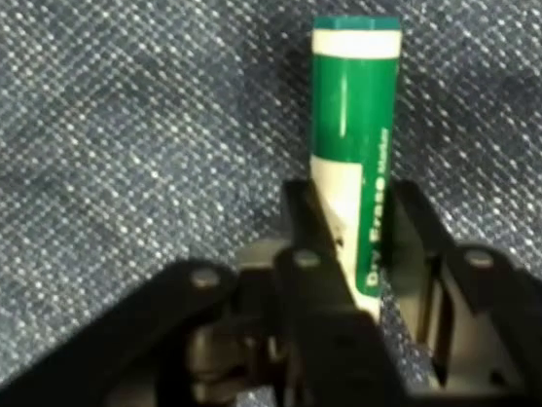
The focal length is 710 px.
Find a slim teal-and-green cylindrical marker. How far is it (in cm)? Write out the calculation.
Position in the image: (357, 41)
Endpoints: (310, 165), (389, 167)
Size in the image = √((389 - 310)² + (167 - 165)²) = 79 px
Real size ≈ 1.7 cm
Depth = focal length × real size / size in the image = 710 × 1.7 / 79 = 15.3 cm
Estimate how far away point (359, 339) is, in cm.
9.7
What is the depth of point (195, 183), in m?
0.194
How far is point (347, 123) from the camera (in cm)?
15.5
